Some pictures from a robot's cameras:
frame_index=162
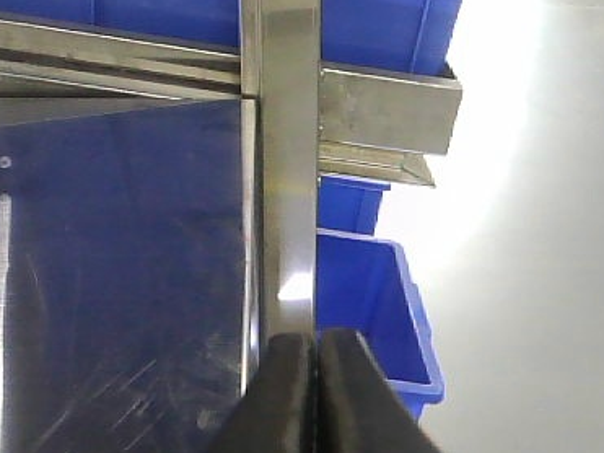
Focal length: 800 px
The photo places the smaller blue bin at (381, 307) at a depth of 128.0 cm.
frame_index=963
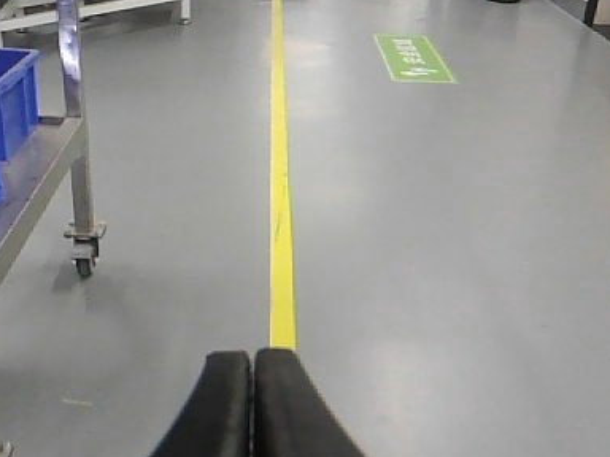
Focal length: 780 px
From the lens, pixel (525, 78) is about 352.5 cm away.
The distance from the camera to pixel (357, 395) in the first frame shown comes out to 9.6 cm.
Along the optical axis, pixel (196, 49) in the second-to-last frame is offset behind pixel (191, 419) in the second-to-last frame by 34.9 cm.
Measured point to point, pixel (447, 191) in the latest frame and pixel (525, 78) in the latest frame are 132.3 cm apart.
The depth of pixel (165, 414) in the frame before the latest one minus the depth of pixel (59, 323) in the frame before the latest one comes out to -5.5 cm.
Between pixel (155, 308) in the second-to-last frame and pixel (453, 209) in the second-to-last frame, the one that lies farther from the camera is pixel (453, 209) in the second-to-last frame.
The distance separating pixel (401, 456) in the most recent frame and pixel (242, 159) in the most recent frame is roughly 134.1 cm.
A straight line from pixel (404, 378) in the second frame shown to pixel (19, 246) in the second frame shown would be 79.9 cm long.
